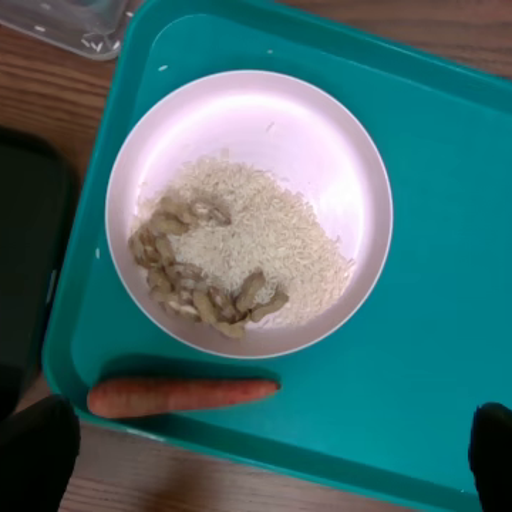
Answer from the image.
Would reaching the white bowl located at (x=256, y=115) require the gripper fingertips to move farther than 7 in in a straight line?
1: Yes
2: No
Answer: 1
In image coordinates, is the carrot located right or left of the white bowl located at (x=256, y=115)?
1: left
2: right
Answer: 1
Image question: is the carrot up or down from the white bowl located at (x=256, y=115)?
1: up
2: down
Answer: 2
